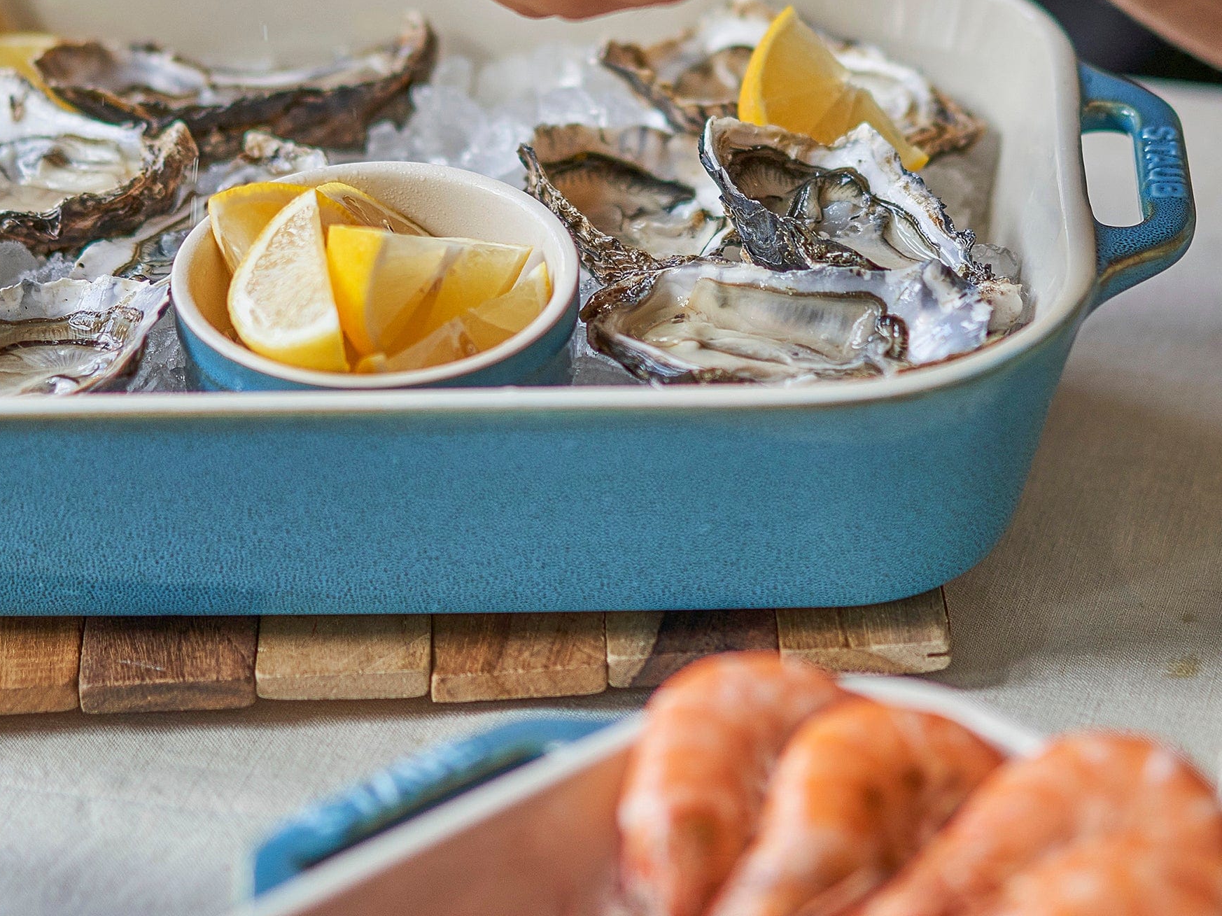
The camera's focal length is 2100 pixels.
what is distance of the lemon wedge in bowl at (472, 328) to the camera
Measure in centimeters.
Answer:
approx. 49.6 cm
